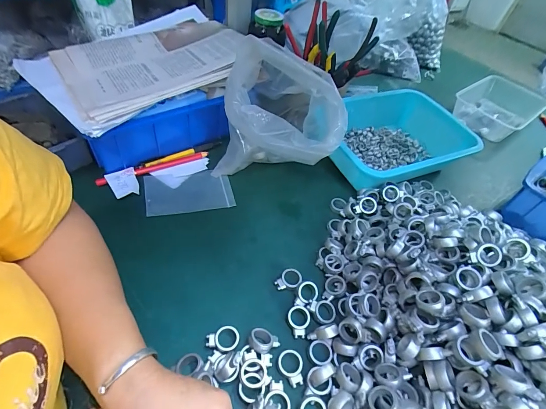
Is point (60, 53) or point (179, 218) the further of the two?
point (60, 53)

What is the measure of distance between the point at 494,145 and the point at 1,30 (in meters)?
2.661

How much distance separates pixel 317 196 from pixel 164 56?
0.369 meters

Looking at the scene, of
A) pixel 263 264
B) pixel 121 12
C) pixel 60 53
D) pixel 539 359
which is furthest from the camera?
pixel 121 12

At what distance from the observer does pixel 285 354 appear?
0.323 m

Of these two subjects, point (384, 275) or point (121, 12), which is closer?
point (384, 275)

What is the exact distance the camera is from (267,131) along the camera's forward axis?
388mm

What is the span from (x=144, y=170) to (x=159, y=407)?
36.4 centimetres

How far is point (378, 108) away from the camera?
1.965 ft

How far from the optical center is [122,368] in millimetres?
217

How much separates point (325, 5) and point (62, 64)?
434 mm

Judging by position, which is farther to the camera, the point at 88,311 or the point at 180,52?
the point at 180,52

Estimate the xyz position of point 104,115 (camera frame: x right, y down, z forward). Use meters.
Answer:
(-0.223, -0.118, 0.400)

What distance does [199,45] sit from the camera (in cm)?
54.9

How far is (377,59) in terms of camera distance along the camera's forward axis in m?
0.751

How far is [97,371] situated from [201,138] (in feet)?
1.331

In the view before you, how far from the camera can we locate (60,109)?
42.0cm

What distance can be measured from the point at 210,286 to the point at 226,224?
9.6 cm

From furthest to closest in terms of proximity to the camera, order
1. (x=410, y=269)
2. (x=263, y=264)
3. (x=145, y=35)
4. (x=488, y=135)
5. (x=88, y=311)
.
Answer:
1. (x=488, y=135)
2. (x=145, y=35)
3. (x=263, y=264)
4. (x=410, y=269)
5. (x=88, y=311)

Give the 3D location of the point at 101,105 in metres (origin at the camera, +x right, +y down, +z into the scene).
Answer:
(-0.236, -0.136, 0.415)

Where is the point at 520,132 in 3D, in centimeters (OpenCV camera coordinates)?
(54.5, -15.8, 66.5)

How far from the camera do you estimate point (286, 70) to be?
0.464 m

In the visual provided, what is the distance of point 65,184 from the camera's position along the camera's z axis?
11.00 inches
